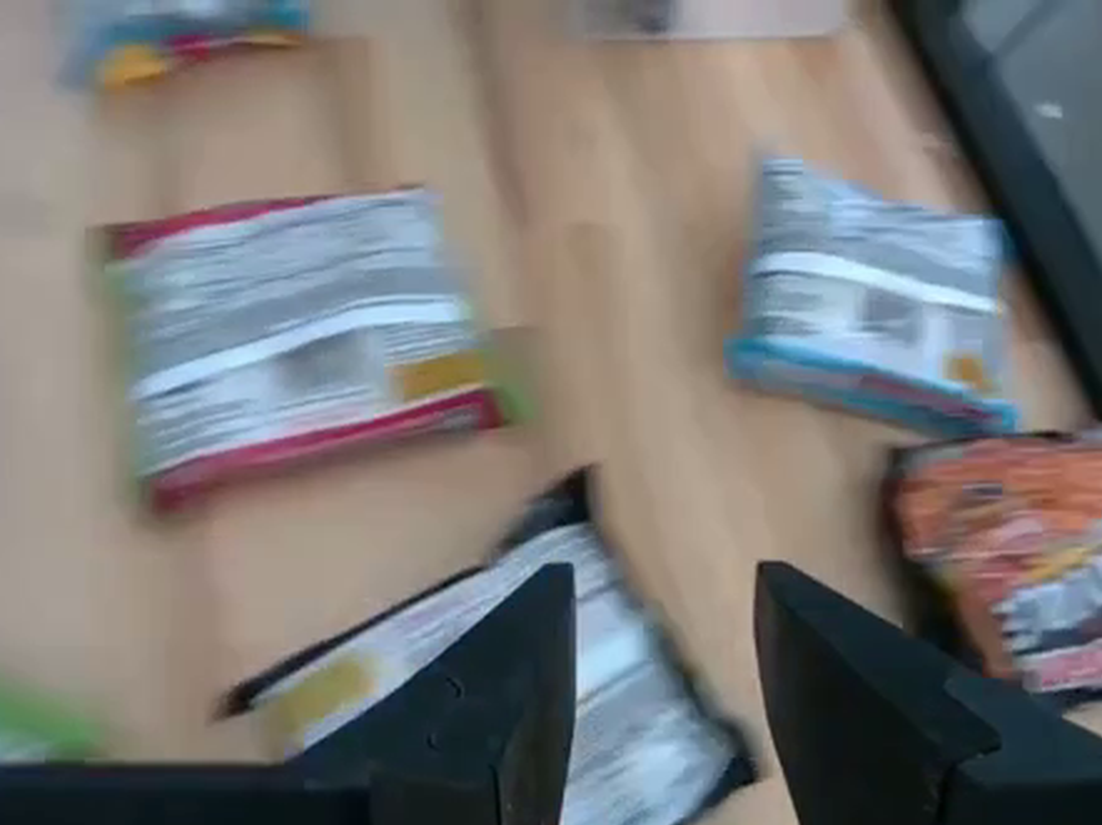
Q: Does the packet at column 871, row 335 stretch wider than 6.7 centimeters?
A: Yes.
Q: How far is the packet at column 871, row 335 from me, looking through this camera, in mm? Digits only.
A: 335
